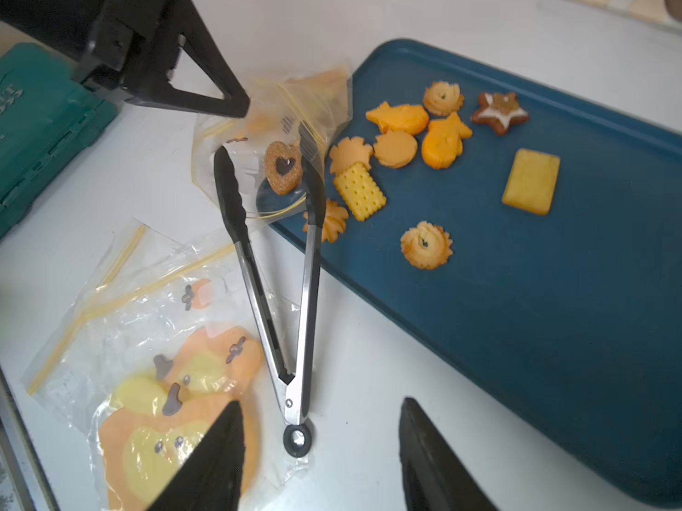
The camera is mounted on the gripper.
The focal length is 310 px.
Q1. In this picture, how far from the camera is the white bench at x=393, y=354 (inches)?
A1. roughly 10.3 inches

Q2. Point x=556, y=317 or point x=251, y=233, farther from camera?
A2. point x=251, y=233

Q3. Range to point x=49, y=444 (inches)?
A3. roughly 10.3 inches

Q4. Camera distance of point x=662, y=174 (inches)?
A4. roughly 11.5 inches

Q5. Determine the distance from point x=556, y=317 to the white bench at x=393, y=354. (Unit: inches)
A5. roughly 5.1 inches

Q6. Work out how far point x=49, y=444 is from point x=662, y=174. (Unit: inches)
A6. roughly 23.2 inches

